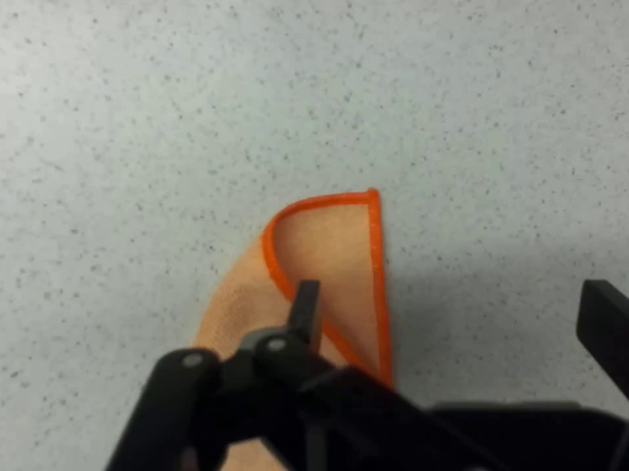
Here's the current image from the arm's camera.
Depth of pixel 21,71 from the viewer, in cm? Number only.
19.1
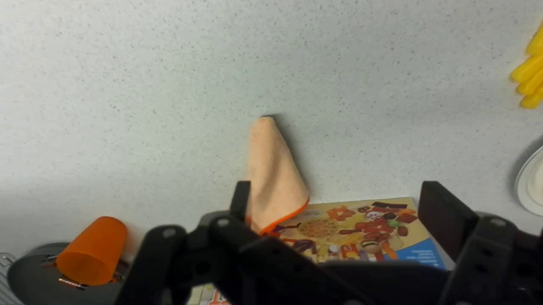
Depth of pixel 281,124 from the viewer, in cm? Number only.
38.9
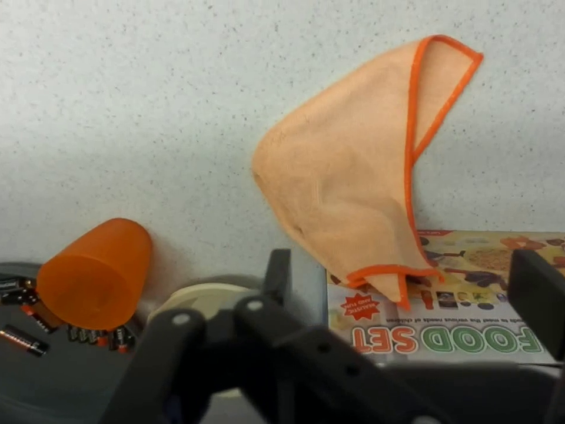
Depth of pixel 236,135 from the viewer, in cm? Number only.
36.8
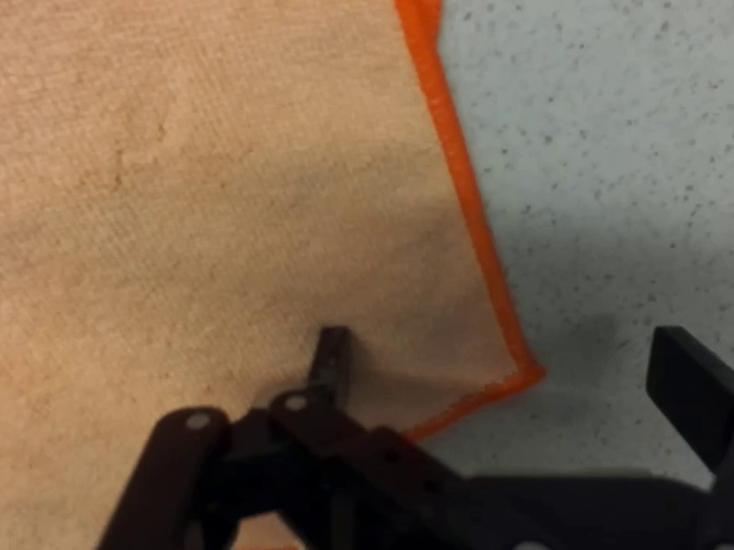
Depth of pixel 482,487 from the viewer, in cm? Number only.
8.4
